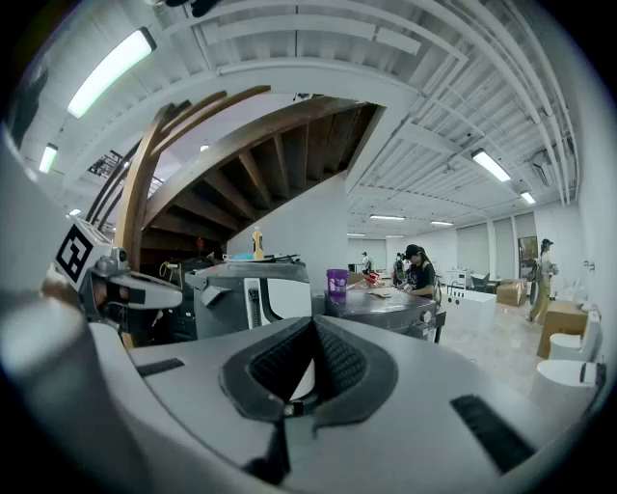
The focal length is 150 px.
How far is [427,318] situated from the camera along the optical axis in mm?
625

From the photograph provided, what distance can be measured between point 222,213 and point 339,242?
1.610 meters

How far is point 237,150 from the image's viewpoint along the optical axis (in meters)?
0.773

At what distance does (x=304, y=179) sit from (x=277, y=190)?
36.9cm

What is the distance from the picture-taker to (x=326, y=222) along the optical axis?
212.0 cm

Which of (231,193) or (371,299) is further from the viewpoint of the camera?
(231,193)

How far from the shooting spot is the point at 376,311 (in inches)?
25.47

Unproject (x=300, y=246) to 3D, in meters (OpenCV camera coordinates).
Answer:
(-0.164, 0.009, 2.039)

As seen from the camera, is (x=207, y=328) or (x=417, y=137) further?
(x=417, y=137)

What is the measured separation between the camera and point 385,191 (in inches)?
118.70

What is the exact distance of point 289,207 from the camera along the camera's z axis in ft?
6.646

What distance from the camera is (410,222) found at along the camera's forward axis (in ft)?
15.146

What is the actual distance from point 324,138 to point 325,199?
3.162 ft

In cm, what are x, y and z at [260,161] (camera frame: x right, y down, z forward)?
(-45.1, -74.4, 114.4)

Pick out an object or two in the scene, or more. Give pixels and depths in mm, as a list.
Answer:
- purple cup (335, 283): 1005 mm

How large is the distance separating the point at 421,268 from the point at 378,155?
58.71 inches

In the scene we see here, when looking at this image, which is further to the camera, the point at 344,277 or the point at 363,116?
the point at 363,116

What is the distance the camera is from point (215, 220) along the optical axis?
1336 mm
